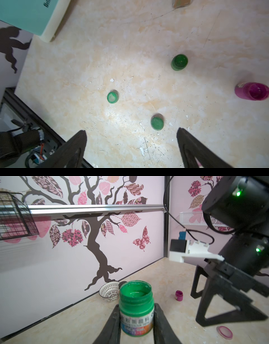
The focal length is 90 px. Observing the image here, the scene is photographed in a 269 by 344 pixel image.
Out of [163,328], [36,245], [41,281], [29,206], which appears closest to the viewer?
[163,328]

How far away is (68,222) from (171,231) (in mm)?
764

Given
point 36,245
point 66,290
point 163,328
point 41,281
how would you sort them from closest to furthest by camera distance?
1. point 163,328
2. point 36,245
3. point 41,281
4. point 66,290

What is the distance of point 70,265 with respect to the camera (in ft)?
1.550

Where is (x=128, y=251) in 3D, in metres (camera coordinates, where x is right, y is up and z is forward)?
(-0.053, 0.035, 0.675)

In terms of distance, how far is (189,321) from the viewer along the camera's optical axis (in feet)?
1.146

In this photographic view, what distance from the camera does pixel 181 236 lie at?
0.649ft

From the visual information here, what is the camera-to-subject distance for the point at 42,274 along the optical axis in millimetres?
414

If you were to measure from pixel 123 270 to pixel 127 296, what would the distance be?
0.610m

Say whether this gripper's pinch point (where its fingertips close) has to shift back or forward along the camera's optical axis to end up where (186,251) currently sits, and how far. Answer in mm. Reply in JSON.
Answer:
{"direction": "forward", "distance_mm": 91}

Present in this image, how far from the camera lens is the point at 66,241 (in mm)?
447

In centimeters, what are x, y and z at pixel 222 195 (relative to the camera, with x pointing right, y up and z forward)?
(12.4, 8.1, 13.5)

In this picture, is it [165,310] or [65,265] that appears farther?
[65,265]

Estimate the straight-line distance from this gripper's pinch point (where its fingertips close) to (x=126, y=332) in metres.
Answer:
0.020

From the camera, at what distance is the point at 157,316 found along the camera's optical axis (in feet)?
0.252

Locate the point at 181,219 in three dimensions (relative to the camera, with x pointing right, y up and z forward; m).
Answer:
(0.365, 0.273, 0.753)

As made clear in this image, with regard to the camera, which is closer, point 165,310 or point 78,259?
point 165,310

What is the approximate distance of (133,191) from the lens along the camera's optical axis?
60.5 cm

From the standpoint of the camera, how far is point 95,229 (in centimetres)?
51.2

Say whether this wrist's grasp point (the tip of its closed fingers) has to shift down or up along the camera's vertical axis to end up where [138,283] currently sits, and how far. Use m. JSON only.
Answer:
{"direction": "up", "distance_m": 0.027}

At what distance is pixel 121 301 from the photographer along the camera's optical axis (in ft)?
0.260

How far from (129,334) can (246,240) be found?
21.2cm

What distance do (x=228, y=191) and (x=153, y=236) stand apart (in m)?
0.683

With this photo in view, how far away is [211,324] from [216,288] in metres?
0.060

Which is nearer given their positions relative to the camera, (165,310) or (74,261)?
(165,310)

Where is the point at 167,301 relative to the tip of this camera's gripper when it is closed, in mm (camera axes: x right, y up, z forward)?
(148, -148, 345)

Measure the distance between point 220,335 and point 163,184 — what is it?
904mm
